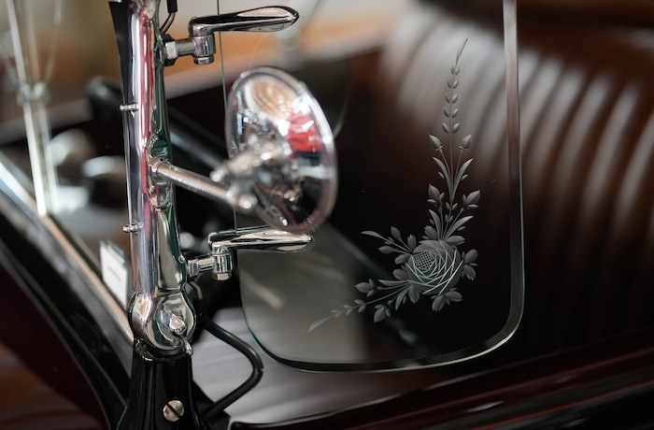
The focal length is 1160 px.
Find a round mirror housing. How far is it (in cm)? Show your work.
Position in the image: (280, 150)
Edge pixels: (254, 69), (308, 230)
Apparent size = √((308 - 254)² + (230 - 69)²) = 170 px
Physical size ≈ 11.3 cm
Distance = focal length × physical size / apparent size = 1160 × 11.3 / 170 = 77.1 cm
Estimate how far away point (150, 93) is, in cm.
90.1
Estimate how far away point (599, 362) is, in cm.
105.3
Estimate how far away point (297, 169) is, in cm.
76.7
